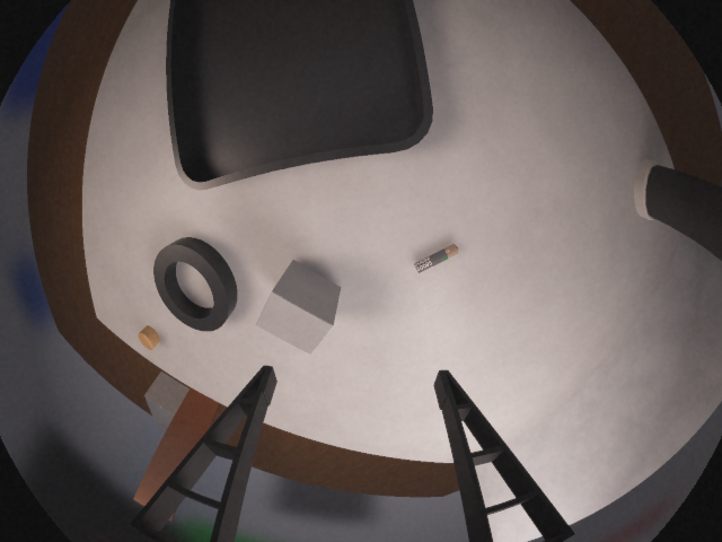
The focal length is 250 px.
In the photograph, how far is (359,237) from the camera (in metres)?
0.228

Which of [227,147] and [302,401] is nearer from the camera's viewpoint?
[227,147]

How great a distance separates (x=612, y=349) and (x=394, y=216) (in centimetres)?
54.9

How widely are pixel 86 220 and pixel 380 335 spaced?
20.00 inches

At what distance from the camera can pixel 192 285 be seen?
25.9 cm

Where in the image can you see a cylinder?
(149, 338)

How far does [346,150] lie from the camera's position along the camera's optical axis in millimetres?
169

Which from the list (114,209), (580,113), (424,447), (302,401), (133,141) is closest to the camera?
(580,113)

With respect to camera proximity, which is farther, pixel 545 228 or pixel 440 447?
pixel 440 447

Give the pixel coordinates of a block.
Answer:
[300,307]

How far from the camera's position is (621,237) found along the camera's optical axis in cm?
20.8

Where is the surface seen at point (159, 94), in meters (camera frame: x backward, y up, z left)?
(-0.156, 0.195, 0.222)

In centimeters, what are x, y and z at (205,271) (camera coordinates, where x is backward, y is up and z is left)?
(-22.2, -0.1, 16.1)

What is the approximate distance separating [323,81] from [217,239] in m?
0.188

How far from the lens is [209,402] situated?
1381 mm

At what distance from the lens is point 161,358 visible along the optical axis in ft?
1.101

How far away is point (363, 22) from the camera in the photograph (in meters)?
0.135

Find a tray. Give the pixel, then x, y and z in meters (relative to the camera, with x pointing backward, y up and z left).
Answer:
(291, 84), at (-0.164, 0.160, 0.060)

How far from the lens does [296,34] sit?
0.141 meters

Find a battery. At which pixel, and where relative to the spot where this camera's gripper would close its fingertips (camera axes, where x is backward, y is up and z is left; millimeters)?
[437, 258], offset (-107, 67, -74)

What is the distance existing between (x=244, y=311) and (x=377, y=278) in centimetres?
16.4
